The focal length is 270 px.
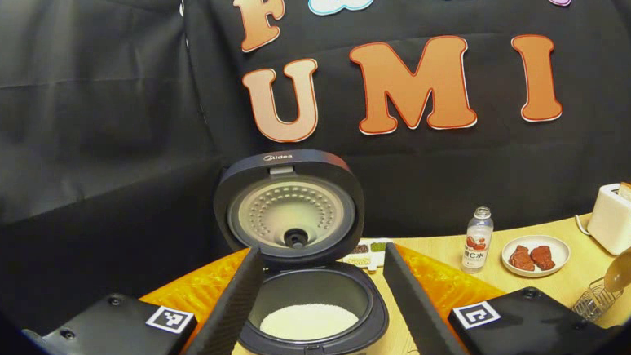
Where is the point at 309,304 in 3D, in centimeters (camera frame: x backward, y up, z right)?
(-47.1, -29.4, -1.2)

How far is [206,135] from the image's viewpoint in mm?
1063

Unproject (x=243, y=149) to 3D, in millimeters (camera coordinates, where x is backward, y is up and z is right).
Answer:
(-1085, 130, -311)

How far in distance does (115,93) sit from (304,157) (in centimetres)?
77.3

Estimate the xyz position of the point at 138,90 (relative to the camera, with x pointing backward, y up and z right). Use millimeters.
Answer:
(-739, 331, -646)

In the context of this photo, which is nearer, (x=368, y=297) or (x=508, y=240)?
(x=368, y=297)

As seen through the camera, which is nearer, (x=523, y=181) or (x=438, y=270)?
(x=438, y=270)

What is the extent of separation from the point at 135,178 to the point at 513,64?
1.224 meters

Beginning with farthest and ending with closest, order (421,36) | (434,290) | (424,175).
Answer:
(424,175)
(421,36)
(434,290)

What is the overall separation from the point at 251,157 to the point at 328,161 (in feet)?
0.356

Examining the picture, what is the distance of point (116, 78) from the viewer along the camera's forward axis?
2.115 ft

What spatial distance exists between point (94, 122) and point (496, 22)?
1253 mm

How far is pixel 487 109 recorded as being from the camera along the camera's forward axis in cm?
59.3

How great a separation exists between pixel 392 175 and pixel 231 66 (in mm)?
796

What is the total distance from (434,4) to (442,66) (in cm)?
22.5

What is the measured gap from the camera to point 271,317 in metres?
0.432

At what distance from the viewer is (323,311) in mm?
446

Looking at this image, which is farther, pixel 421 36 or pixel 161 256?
pixel 161 256

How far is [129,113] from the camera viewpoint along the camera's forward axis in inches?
27.67

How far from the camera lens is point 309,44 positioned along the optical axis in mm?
758

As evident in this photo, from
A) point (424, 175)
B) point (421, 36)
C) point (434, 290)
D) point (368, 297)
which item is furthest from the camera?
point (424, 175)

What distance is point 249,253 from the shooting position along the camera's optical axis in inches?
5.65

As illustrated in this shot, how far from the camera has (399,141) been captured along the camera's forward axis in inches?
29.31
